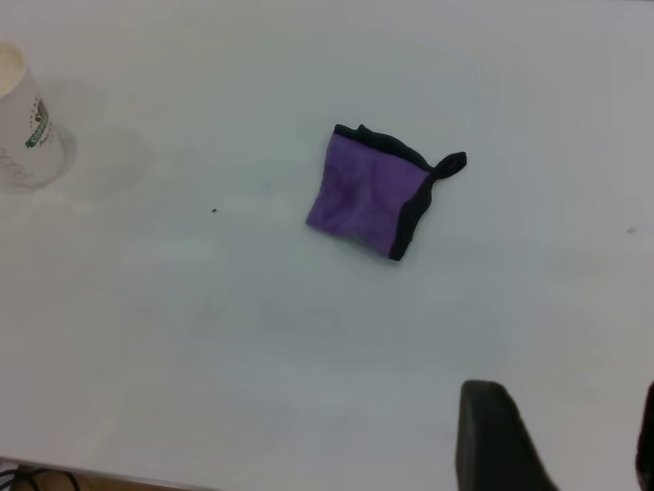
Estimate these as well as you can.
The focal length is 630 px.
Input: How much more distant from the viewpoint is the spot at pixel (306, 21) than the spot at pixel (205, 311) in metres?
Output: 0.19
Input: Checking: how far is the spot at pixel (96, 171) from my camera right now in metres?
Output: 0.62
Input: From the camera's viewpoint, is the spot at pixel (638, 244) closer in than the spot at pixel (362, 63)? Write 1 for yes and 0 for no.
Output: 1
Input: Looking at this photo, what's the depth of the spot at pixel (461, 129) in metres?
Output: 0.62
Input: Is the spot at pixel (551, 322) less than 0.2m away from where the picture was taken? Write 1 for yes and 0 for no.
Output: 0
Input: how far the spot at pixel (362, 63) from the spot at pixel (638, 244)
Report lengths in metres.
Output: 0.33
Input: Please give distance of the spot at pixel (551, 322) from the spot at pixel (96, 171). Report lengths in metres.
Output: 0.44
